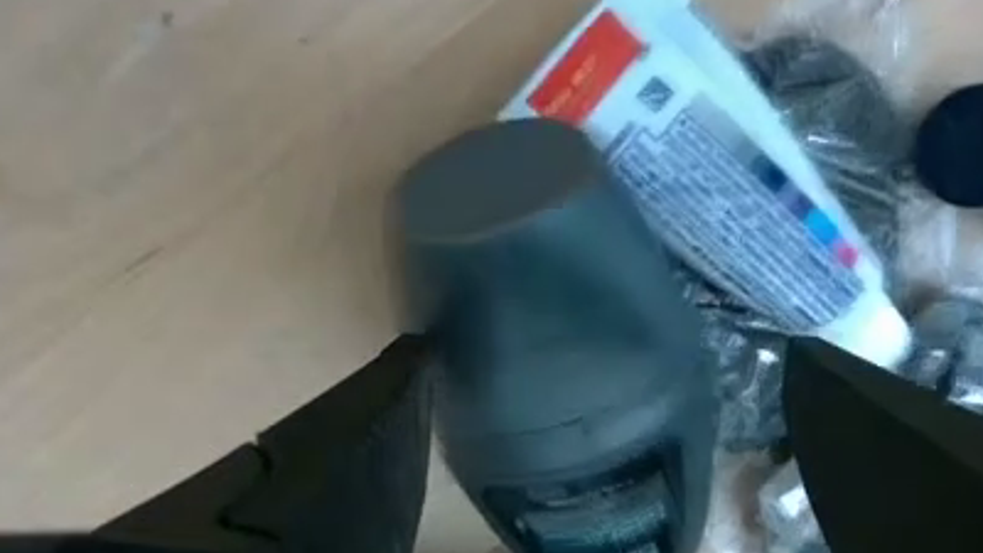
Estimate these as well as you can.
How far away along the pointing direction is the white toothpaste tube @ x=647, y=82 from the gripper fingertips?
about 0.035 m
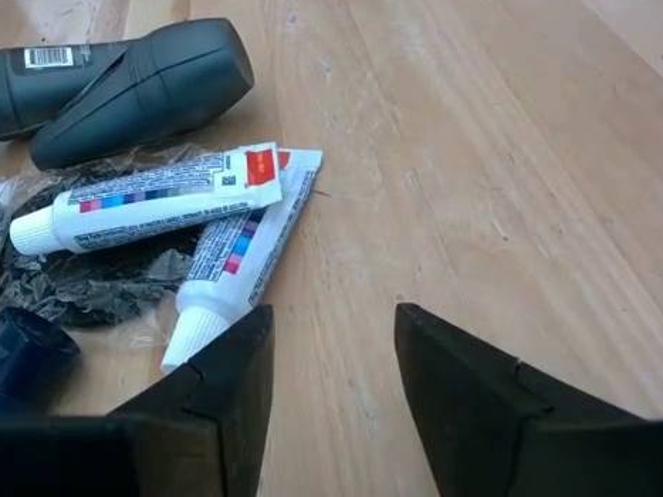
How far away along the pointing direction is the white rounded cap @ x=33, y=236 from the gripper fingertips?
about 0.062 m
